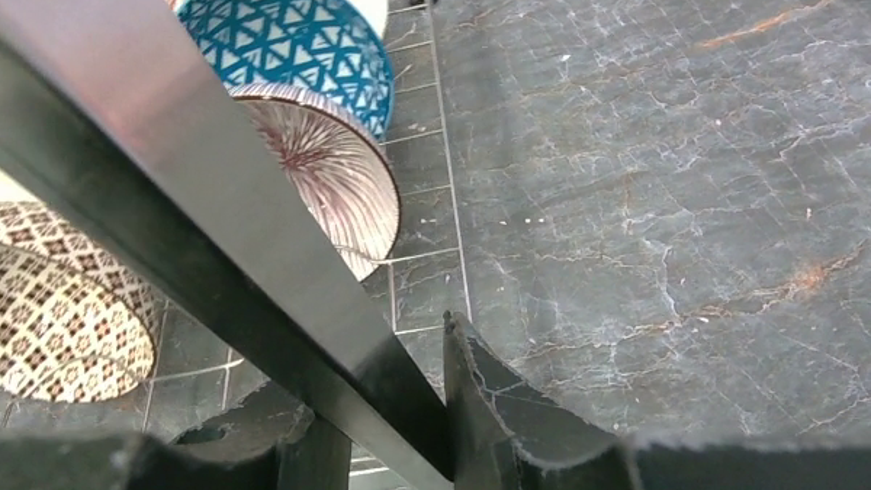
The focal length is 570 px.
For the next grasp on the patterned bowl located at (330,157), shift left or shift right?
left
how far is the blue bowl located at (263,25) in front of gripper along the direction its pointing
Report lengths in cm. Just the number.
17.4
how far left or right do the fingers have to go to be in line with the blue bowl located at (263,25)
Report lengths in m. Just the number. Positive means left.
+0.065
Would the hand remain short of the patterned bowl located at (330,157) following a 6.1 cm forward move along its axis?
yes
